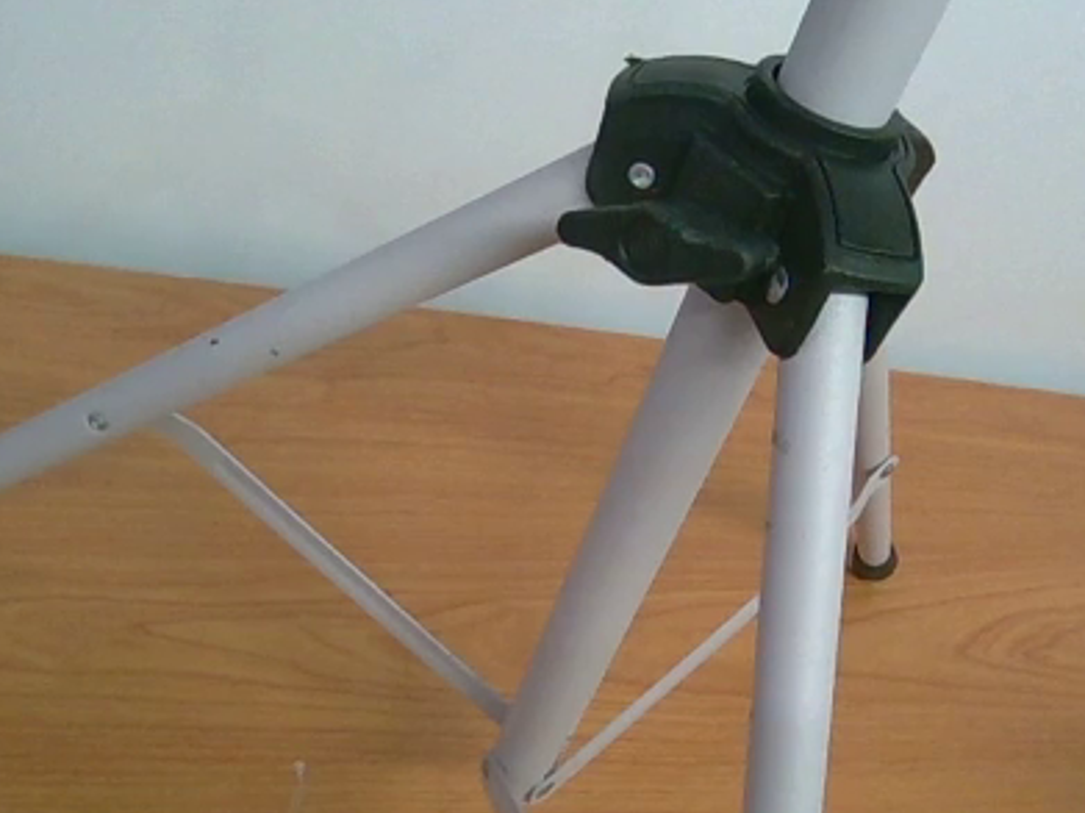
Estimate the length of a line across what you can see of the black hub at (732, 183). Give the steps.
Physical span ≈ 5.6 cm
Opposite edges: (603, 120), (922, 276)
Apparent span = √((922 - 603)² + (276 - 120)²) = 355 px
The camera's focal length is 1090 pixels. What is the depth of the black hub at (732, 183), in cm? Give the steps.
Depth = focal length × physical span / apparent span = 1090 × 5.6 / 355 = 17.2 cm
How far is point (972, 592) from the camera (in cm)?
50.5
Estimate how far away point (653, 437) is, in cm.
21.4
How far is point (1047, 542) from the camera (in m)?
0.549
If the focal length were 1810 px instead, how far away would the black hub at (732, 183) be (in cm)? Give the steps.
Depth = focal length × physical span / apparent span = 1810 × 5.6 / 355 = 28.6 cm
